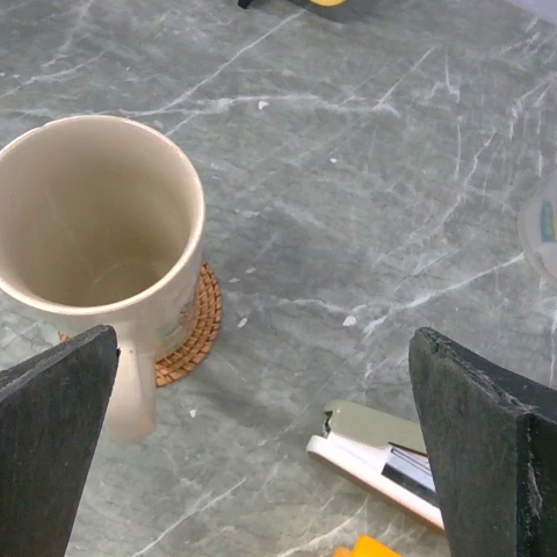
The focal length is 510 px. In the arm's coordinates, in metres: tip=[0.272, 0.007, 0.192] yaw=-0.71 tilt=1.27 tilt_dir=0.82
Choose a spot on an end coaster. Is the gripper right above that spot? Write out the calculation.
End coaster: at (179, 364)
Spot straight below the gripper: (239, 419)
Gap right in the picture ≈ -0.040 m
Gap up in the picture ≈ 0.033 m
Picture right, in the arm's axes = (cos(yaw), sin(yaw)) = (cos(-0.71), sin(-0.71)) = (0.758, -0.652)
Picture up, in the arm's axes = (-sin(yaw), cos(yaw)) = (0.652, 0.758)
Move = gap right · picture right + gap up · picture up = -0.040 · (0.758, -0.652) + 0.033 · (0.652, 0.758) = (-0.009, 0.051) m
New position = tip + move = (0.272, 0.007) + (-0.009, 0.051) = (0.263, 0.058) m
Distance to move = √((-0.009)² + 0.051²) = 0.052 m
Lined up (within 0.02 m)? 0.052 ≥ 0.02, so no
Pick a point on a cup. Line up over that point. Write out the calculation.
Cup: at (86, 211)
Spot straight below the gripper: (239, 419)
Gap right in the picture ≈ -0.087 m
Gap up in the picture ≈ 0.094 m
Picture right, in the arm's axes = (cos(yaw), sin(yaw)) = (cos(-0.71), sin(-0.71)) = (0.758, -0.652)
Picture up, in the arm's axes = (-sin(yaw), cos(yaw)) = (0.652, 0.758)
Move = gap right · picture right + gap up · picture up = -0.087 · (0.758, -0.652) + 0.094 · (0.652, 0.758) = (-0.005, 0.128) m
New position = tip + move = (0.272, 0.007) + (-0.005, 0.128) = (0.267, 0.135) m
Distance to move = √((-0.005)² + 0.128²) = 0.128 m
Lined up to begin with (within 0.02 m)? 0.128 ≥ 0.02, so no
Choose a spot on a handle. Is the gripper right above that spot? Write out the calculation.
Handle: at (130, 417)
Spot straight below the gripper: (239, 419)
Gap right in the picture ≈ -0.047 m
Gap up in the picture ≈ -0.014 m
Picture right, in the arm's axes = (cos(yaw), sin(yaw)) = (cos(-0.71), sin(-0.71)) = (0.758, -0.652)
Picture up, in the arm's axes = (-sin(yaw), cos(yaw)) = (0.652, 0.758)
Move = gap right · picture right + gap up · picture up = -0.047 · (0.758, -0.652) + (-0.014) · (0.652, 0.758) = (-0.045, 0.020) m
New position = tip + move = (0.272, 0.007) + (-0.045, 0.020) = (0.227, 0.027) m
Distance to move = √((-0.045)² + 0.020²) = 0.049 m
Lined up (within 0.02 m)? 0.049 ≥ 0.02, so no
